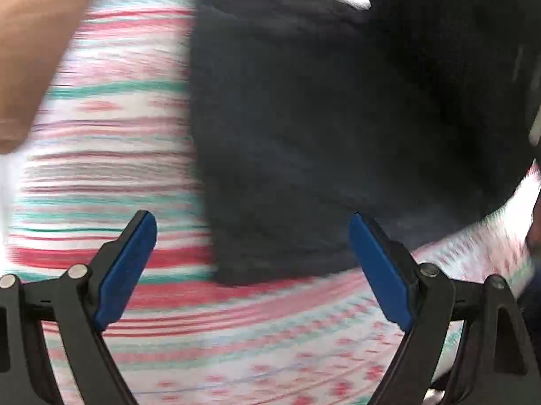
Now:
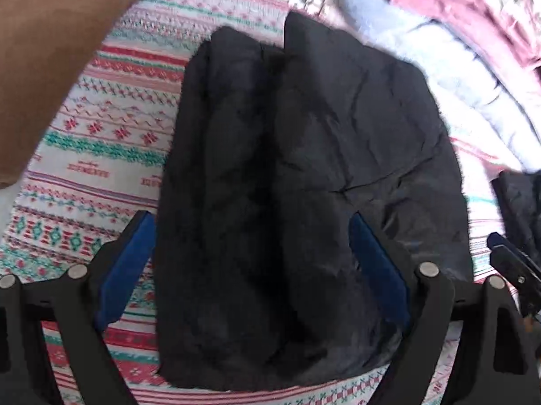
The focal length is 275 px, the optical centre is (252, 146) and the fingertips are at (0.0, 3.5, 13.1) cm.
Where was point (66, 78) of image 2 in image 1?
[59, 45]
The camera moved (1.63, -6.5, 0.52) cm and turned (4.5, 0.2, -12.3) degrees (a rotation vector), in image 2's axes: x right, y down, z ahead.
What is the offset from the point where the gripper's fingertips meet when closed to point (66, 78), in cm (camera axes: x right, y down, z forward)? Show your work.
Match in image 1: (59, 45)
Lens distortion: too large to triangulate
Estimated depth: about 21.8 cm
Right of the camera: about -18.2 cm
Down from the camera: about -6.6 cm
From the fingertips = (right, down, depth) - fingertips = (-18.2, -6.6, 21.8) - (0.0, 3.5, 13.1) = (-18.2, -10.1, 8.7) cm
Between the fingers? no
